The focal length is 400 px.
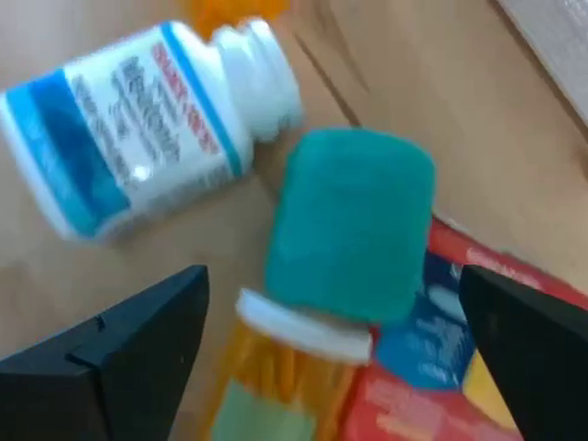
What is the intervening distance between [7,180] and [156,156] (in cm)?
7.3

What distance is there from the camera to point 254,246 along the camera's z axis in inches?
6.17

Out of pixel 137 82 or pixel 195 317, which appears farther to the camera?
pixel 137 82

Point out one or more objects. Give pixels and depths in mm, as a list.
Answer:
- blue label [136, 123]: 120 mm
- teal roll [349, 228]: 120 mm

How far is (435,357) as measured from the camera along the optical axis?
0.453ft

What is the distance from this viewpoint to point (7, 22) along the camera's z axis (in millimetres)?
158

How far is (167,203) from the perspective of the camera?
12.8cm

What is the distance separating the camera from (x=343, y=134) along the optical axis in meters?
0.125

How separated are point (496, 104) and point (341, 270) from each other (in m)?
0.114

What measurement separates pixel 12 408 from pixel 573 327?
0.084 metres

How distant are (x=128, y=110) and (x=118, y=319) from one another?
2.76 inches

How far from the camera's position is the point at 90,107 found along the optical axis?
0.387 feet

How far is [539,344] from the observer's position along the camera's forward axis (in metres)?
0.076

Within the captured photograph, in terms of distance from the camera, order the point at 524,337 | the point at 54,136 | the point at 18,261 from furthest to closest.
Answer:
the point at 18,261 → the point at 54,136 → the point at 524,337

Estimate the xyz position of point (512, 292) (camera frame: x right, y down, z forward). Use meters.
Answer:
(0.048, 0.016, 0.086)

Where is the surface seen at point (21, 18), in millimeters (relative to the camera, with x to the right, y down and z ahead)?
(-107, -79, 159)

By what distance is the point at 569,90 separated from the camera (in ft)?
0.557

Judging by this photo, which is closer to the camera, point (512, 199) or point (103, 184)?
point (103, 184)
